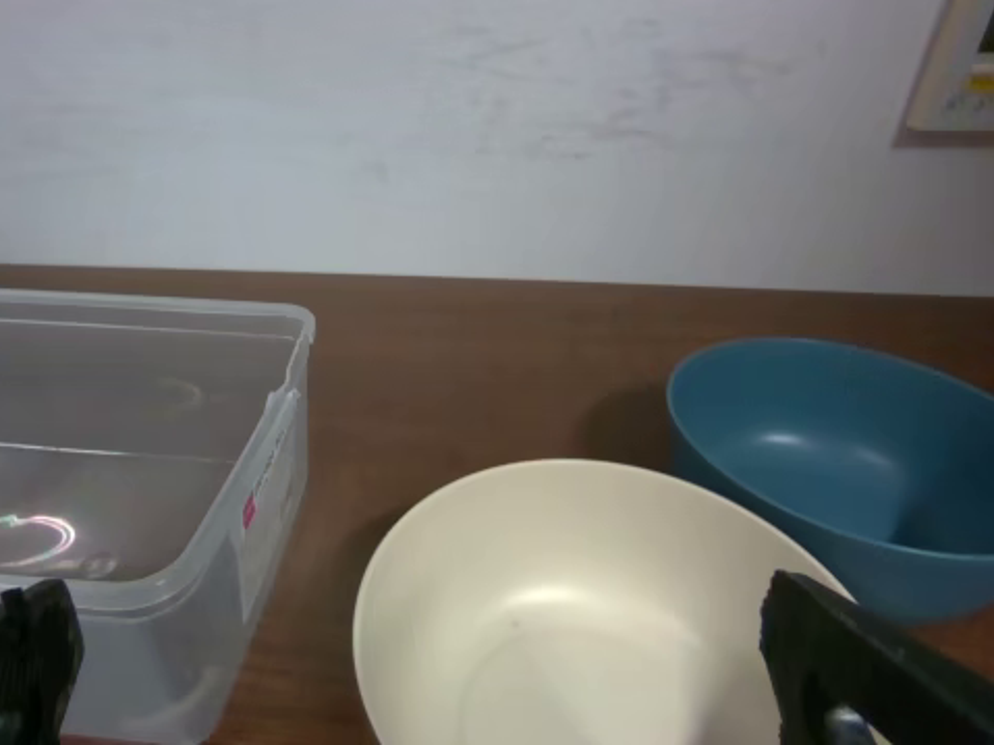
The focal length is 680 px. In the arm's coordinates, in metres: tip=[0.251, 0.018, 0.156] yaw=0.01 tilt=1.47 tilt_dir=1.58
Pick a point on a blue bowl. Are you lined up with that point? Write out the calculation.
Blue bowl: pixel (891, 463)
Spot straight below the gripper: below the picture
Offset right in the picture: about 0.267 m
Offset up in the picture: about 0.229 m
Picture right, in the arm's axes = (cos(yaw), sin(yaw)) = (cos(0.01), sin(0.01)) = (1.000, 0.010)
Picture up, in the arm's axes = (-sin(yaw), cos(yaw)) = (-0.010, 1.000)
Move = offset right * picture right + offset up * picture up = 0.267 * (1.000, 0.010) + 0.229 * (-0.010, 1.000) = (0.265, 0.232) m
Target = tip + move = (0.251, 0.018) + (0.265, 0.232) = (0.516, 0.250) m
Length of the move = sqrt(0.265^2 + 0.232^2) = 0.352 m
Lined up (within 0.02 m)? 0.352 >= 0.02, so no
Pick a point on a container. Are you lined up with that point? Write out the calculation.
Container: pixel (5, 436)
Spot straight below the gripper: below the picture
Offset right in the picture: about -0.240 m
Offset up in the picture: about 0.258 m
Picture right, in the arm's axes = (cos(yaw), sin(yaw)) = (cos(0.01), sin(0.01)) = (1.000, 0.010)
Picture up, in the arm's axes = (-sin(yaw), cos(yaw)) = (-0.010, 1.000)
Move = offset right * picture right + offset up * picture up = -0.240 * (1.000, 0.010) + 0.258 * (-0.010, 1.000) = (-0.243, 0.256) m
Target = tip + move = (0.251, 0.018) + (-0.243, 0.256) = (0.008, 0.274) m
Length of the move = sqrt((-0.243)^2 + 0.256^2) = 0.353 m
Lined up (within 0.02 m)? 0.353 >= 0.02, so no
